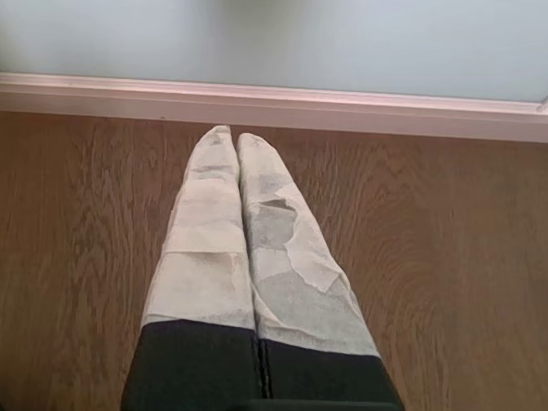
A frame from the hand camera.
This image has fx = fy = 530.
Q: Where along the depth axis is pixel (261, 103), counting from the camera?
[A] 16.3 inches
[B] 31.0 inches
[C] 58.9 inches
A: B
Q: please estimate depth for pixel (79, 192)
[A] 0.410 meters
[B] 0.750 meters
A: B
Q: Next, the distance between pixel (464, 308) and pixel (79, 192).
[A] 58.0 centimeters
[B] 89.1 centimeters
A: A
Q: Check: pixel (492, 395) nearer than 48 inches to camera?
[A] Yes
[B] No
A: A
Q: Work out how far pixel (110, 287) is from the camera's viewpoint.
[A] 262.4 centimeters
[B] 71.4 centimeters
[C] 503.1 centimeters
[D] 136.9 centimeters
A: B
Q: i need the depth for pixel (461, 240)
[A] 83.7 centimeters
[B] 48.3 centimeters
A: A
